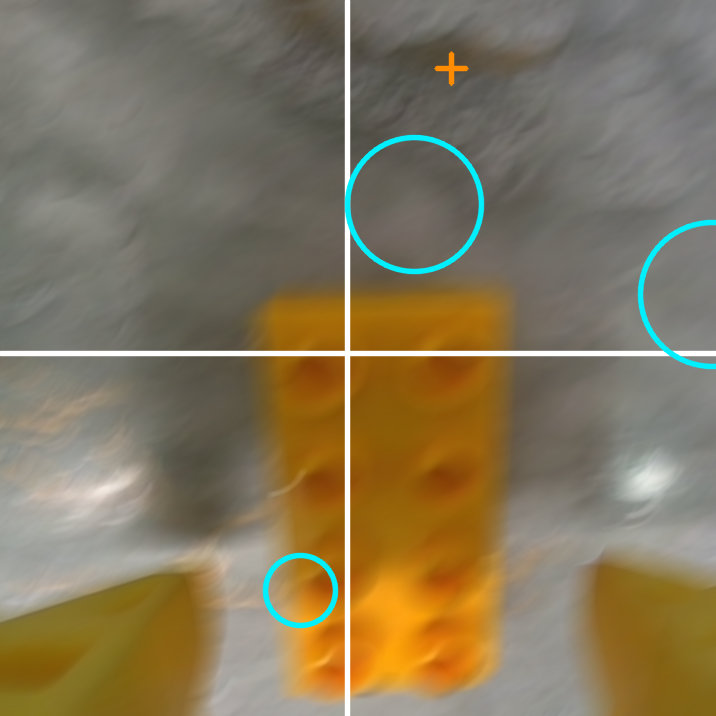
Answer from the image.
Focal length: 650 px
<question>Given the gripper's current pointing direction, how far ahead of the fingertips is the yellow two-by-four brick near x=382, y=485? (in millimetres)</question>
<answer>5 mm ahead.</answer>
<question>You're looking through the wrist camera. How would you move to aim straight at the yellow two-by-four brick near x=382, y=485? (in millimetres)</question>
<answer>2 mm left and 16 mm up in the gripper's own frame.</answer>
